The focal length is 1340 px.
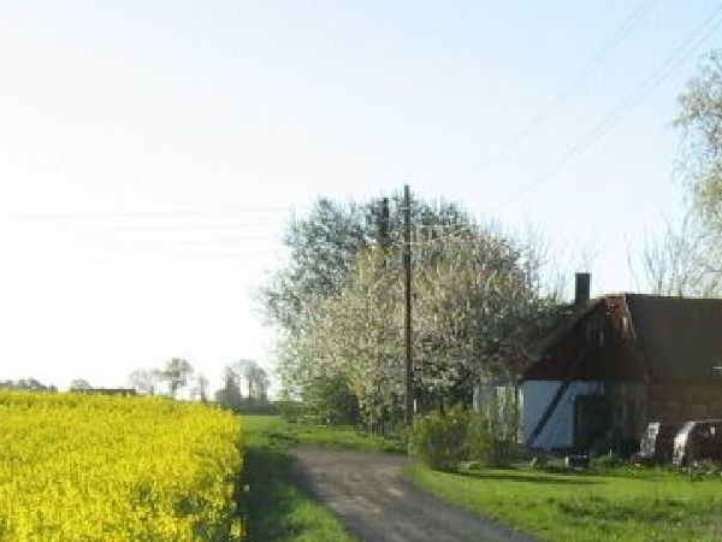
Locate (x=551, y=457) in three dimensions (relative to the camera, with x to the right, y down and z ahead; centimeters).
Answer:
(683, 666, 4798)

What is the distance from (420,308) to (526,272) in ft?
19.0

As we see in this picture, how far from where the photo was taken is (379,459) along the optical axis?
46684mm

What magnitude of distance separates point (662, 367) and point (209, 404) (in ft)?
59.7

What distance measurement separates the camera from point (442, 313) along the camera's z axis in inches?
2350

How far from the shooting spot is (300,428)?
71.0 m

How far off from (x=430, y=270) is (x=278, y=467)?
25037mm

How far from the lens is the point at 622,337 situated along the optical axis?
2101 inches

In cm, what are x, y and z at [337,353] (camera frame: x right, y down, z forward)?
(-120, 421, 6851)

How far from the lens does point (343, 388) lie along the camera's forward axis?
72.1 m

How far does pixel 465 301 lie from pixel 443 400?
477 cm

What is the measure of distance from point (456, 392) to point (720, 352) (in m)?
13.0

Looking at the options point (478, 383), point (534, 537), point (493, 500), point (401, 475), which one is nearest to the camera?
point (534, 537)

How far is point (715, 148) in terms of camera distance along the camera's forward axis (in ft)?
202

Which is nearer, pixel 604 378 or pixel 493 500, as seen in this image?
pixel 493 500

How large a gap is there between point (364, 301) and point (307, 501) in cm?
3795

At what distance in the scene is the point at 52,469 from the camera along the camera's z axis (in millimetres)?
19783

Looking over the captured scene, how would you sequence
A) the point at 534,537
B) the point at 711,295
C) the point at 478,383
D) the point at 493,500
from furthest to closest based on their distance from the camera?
the point at 711,295 > the point at 478,383 > the point at 493,500 > the point at 534,537

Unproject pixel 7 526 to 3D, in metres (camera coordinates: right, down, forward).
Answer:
(-3.67, 2.66, 13.97)

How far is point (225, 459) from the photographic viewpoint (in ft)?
76.1

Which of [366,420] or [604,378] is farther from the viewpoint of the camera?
[366,420]

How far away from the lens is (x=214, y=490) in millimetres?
17764

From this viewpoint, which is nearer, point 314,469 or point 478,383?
point 314,469
